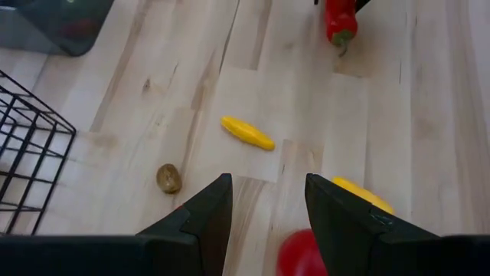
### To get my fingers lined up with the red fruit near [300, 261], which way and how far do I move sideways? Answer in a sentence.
Relative to the jaws, the side-to-side position of the red fruit near [300, 261] is 3.0 centimeters to the right.

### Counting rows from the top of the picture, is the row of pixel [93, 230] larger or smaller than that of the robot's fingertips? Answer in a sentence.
The row number is larger for pixel [93, 230].

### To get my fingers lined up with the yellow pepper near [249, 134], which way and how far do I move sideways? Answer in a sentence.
Relative to the jaws, the side-to-side position of the yellow pepper near [249, 134] is 0.9 centimeters to the left.

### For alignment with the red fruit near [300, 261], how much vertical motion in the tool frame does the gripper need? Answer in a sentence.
The up/down move of the end effector in its own frame that lines it up with the red fruit near [300, 261] is 9.4 centimeters down.

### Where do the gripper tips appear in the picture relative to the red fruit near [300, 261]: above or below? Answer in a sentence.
The gripper tips appear above the red fruit near [300, 261] in the picture.

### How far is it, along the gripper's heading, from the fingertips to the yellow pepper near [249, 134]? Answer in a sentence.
Looking down the gripper's axis, the fingertips are behind the yellow pepper near [249, 134] by 14.7 centimeters.

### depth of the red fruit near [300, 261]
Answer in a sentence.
The distance from the camera to the red fruit near [300, 261] is 18.6 centimeters.

